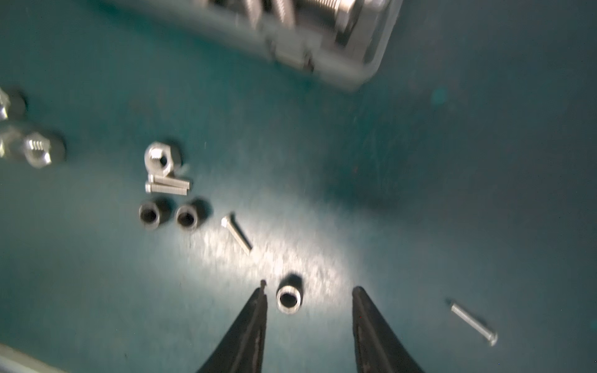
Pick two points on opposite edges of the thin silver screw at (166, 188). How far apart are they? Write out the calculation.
True size ≈ 3.6 cm
Opposite edges: (145, 187), (187, 189)
Size in the image = √((187 - 145)² + (189 - 187)²) = 42 px
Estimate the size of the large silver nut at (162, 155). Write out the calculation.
True size ≈ 2.6 cm
Opposite edges: (160, 175), (164, 144)
Size in the image = √((164 - 160)² + (175 - 144)²) = 31 px
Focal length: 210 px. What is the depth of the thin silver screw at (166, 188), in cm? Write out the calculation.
Distance from the camera = focal length · true size / size in the image = 210 · 3.6 / 42 = 18.0 cm
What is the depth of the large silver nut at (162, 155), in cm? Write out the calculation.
Distance from the camera = focal length · true size / size in the image = 210 · 2.6 / 31 = 17.6 cm
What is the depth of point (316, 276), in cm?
18.2
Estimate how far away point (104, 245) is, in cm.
19.7
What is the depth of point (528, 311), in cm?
16.9
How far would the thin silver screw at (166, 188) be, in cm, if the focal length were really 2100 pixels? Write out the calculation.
Distance from the camera = focal length · true size / size in the image = 2100 · 3.6 / 42 = 180.0 cm
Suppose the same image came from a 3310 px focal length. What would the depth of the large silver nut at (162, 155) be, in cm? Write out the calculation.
Distance from the camera = focal length · true size / size in the image = 3310 · 2.6 / 31 = 277.6 cm
